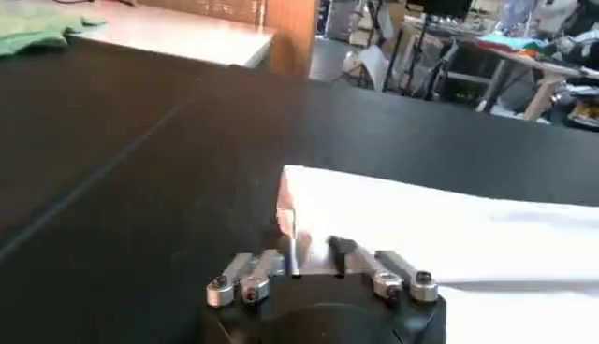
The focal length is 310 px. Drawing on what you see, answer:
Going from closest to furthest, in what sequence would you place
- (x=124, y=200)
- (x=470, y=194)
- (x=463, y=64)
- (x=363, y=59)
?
(x=124, y=200) → (x=470, y=194) → (x=363, y=59) → (x=463, y=64)

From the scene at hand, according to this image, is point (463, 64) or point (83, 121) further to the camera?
point (463, 64)

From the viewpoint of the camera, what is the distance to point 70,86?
0.428 metres

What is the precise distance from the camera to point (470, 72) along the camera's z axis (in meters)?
3.816

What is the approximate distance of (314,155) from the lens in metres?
0.365

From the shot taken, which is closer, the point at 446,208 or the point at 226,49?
the point at 446,208

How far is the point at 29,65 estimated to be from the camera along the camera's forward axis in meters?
0.468

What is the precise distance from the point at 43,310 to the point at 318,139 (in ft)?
1.019

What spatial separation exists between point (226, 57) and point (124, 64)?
206mm

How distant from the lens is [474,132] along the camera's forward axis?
1.668 feet

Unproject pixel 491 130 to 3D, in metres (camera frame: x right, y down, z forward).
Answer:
(0.335, -0.072, 0.529)

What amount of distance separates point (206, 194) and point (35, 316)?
13.8cm

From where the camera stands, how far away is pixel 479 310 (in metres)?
0.190

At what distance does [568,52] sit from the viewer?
7.461 ft

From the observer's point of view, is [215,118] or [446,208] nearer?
[446,208]

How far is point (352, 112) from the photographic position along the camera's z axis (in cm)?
50.1

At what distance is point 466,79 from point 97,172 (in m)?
4.367

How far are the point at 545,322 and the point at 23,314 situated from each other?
0.983 ft

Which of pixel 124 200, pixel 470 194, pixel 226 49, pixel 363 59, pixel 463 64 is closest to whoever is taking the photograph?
pixel 124 200

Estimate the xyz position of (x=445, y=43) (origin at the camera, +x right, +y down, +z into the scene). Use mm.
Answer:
(1034, -898, 2137)

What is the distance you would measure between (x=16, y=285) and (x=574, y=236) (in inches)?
16.67

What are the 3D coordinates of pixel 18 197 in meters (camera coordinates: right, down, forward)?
(-0.215, 0.020, 0.237)

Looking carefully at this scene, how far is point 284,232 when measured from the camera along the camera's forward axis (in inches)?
9.78
